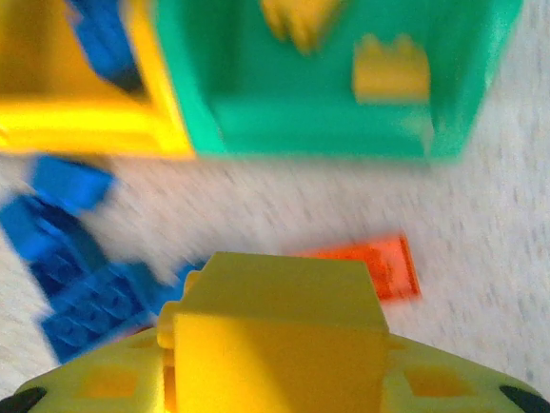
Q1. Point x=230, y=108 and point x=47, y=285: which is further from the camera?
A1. point x=47, y=285

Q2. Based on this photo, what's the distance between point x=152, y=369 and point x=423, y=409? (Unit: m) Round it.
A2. 0.05

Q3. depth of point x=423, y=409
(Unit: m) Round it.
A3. 0.06

